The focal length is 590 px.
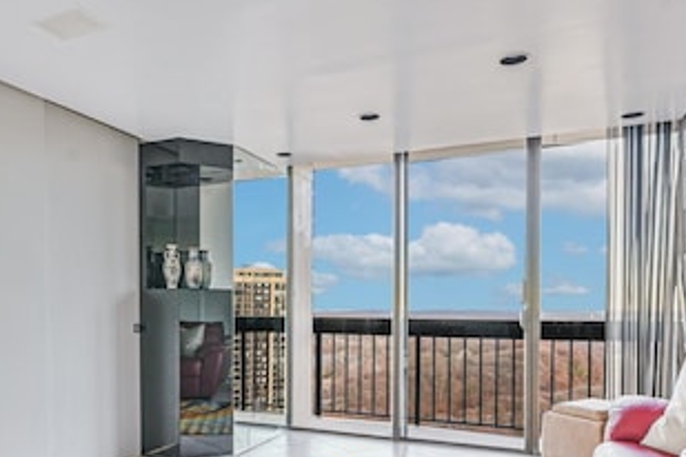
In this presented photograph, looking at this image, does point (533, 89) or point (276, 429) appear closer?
point (533, 89)

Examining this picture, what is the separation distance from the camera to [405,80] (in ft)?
11.0

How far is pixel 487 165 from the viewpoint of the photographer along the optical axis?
493cm

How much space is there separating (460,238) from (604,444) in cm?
232

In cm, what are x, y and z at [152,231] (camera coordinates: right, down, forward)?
(-142, 3, 426)

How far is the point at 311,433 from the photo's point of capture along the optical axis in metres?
4.90

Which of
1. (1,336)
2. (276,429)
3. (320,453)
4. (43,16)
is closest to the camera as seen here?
(43,16)

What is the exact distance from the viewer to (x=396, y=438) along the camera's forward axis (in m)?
4.74

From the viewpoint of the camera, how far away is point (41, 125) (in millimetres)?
3365

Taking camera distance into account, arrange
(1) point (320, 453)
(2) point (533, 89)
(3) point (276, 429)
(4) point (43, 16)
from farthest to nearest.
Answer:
1. (3) point (276, 429)
2. (1) point (320, 453)
3. (2) point (533, 89)
4. (4) point (43, 16)

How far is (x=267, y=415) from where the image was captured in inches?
204

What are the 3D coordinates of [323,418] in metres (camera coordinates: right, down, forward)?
(-0.19, 1.73, 5.19)

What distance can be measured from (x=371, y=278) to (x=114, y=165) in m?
2.28

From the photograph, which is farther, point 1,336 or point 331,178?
point 331,178

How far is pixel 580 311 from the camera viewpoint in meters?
4.68

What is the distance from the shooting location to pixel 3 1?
2.29 meters

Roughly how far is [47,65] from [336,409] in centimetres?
382

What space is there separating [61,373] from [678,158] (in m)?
4.19

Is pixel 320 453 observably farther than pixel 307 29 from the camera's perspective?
Yes

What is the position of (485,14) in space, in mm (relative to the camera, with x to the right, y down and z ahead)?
(542, -833, 2656)

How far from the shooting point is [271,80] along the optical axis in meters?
3.26

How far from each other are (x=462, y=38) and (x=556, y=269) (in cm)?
234

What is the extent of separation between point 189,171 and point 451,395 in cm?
297
